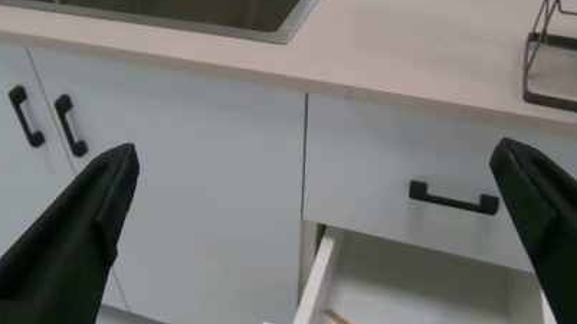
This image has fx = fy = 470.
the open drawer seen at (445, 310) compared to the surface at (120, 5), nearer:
the open drawer seen at (445, 310)
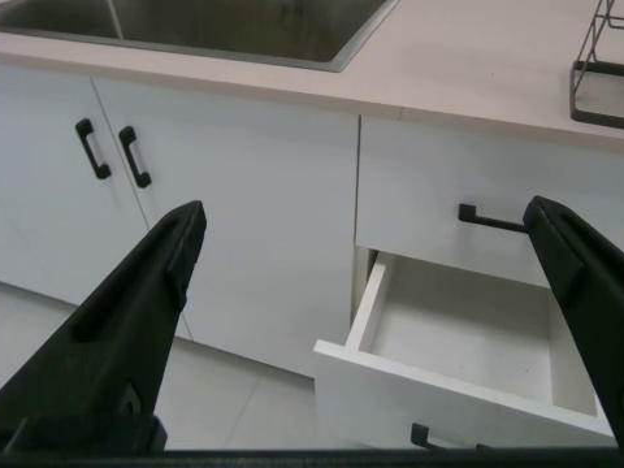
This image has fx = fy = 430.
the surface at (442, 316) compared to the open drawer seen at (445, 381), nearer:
the open drawer seen at (445, 381)
